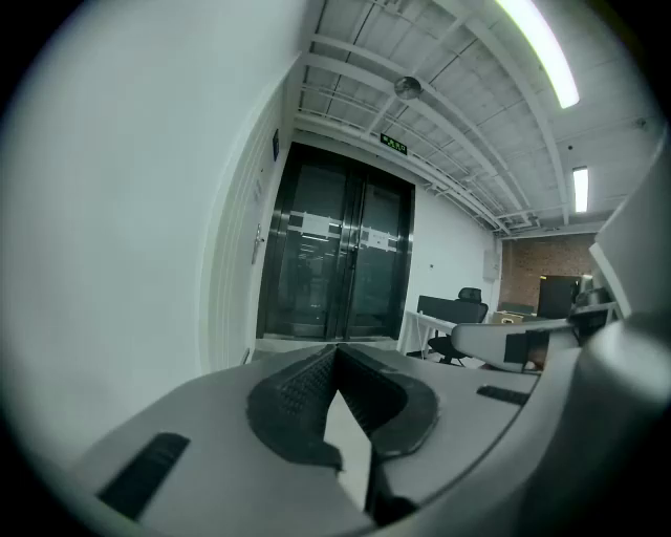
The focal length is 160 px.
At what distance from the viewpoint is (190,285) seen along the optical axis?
1.220 ft

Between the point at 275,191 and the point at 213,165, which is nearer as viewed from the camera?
the point at 213,165

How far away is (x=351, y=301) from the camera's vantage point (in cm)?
198.7

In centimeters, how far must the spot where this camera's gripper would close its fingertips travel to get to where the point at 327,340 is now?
200.7

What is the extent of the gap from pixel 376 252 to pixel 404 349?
1.51m

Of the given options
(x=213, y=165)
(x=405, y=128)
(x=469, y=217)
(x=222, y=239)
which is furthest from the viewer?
(x=469, y=217)

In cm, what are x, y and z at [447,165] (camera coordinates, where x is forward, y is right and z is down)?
(174.9, 159.7, -147.7)

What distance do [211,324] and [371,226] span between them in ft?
6.69

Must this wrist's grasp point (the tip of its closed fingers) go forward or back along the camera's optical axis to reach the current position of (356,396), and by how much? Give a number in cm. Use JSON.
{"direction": "back", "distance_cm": 3.0}

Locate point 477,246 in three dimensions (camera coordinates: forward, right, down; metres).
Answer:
(2.754, 3.095, -0.463)

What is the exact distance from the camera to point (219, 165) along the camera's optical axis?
0.39 meters

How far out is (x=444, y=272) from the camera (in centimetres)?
240.4

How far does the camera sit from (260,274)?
58.21 inches

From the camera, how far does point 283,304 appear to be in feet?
5.91

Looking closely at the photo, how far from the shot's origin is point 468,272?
2639mm

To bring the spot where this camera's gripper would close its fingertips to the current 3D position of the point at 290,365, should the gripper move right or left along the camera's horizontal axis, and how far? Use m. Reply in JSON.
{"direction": "left", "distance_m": 0.031}

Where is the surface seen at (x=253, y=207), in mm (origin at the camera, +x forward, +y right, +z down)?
(969, -560, -417)

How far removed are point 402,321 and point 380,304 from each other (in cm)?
42.2

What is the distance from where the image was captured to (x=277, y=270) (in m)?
1.77

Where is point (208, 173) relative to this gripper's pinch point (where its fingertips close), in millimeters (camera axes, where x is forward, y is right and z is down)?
(238, -381, -331)

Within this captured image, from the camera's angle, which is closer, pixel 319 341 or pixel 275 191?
pixel 275 191

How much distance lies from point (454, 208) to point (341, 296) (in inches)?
106.88

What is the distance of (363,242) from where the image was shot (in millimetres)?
2070

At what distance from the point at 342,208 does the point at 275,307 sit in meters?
1.50

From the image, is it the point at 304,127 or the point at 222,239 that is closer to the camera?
the point at 222,239

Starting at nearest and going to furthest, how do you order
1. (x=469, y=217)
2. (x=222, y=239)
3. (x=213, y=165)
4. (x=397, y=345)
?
(x=213, y=165) < (x=222, y=239) < (x=397, y=345) < (x=469, y=217)

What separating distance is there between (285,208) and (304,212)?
0.23m
